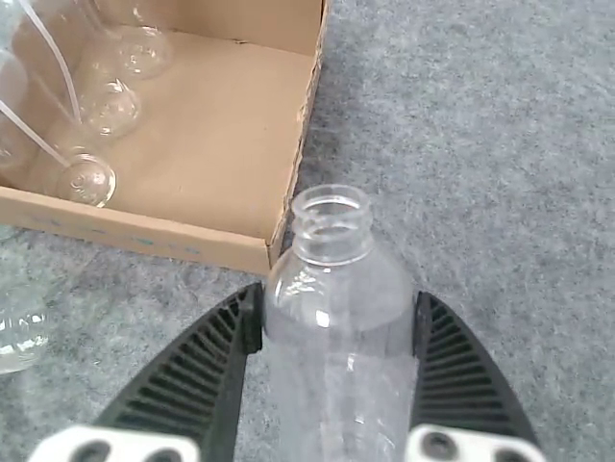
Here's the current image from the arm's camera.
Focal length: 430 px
What's the z-distance of point <392, 182> from the camera? Answer in a sentence. The camera depth at point <392, 182> is 28.2 centimeters.
What's the z-distance of the open bottle at <339, 269> from the camera? Answer in a sentence. The camera depth at the open bottle at <339, 269> is 13.1 centimeters.
What's the z-distance of point <181, 84> from the camera? Answer in a sentence. The camera depth at point <181, 84> is 30.4 centimeters.
What's the z-distance of point <56, 408> from the camera? Answer in a sentence. The camera depth at point <56, 408> is 21.7 centimeters.
What's the z-distance of point <374, 126> from the camera? Answer in a sentence. The camera depth at point <374, 126> is 30.0 centimeters.
